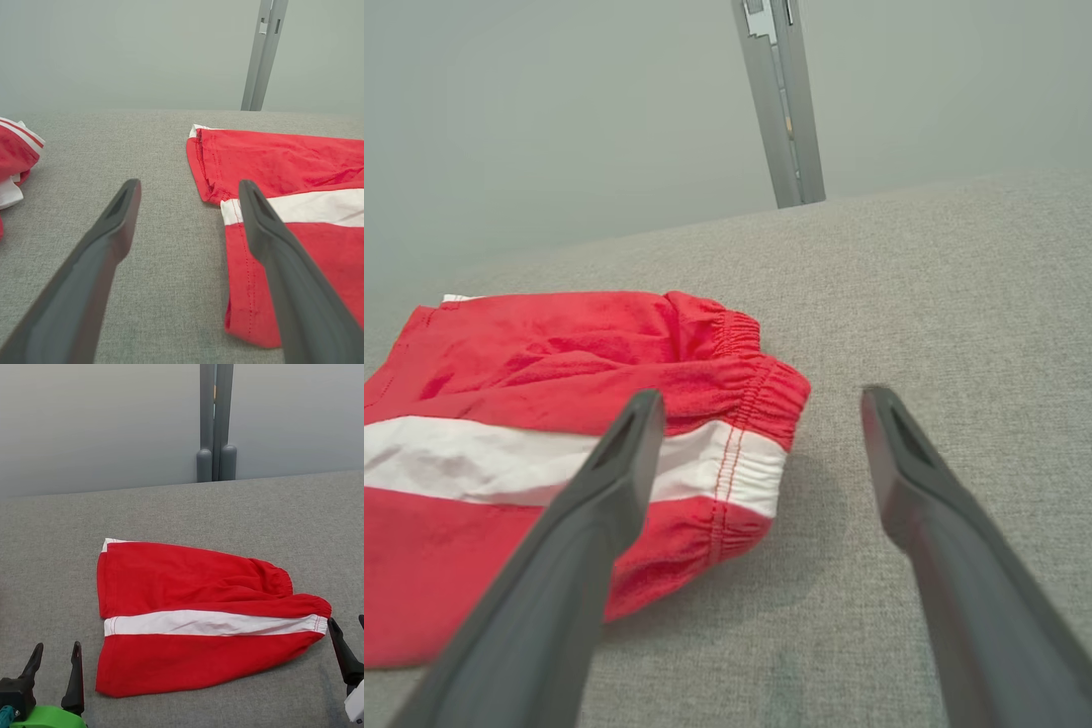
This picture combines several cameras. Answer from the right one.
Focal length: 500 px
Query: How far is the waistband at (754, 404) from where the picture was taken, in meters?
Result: 0.154
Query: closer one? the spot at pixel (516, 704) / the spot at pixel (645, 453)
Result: spot at pixel (516, 704)
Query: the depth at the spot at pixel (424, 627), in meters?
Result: 0.192
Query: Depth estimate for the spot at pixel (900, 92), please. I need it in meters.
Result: 0.629
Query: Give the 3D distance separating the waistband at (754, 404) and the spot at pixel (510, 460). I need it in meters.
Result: 0.105
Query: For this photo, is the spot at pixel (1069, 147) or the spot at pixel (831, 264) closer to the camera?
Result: spot at pixel (831, 264)
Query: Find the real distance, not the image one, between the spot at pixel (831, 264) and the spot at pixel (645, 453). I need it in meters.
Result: 0.256
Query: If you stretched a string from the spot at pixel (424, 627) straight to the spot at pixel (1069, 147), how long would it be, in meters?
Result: 0.817
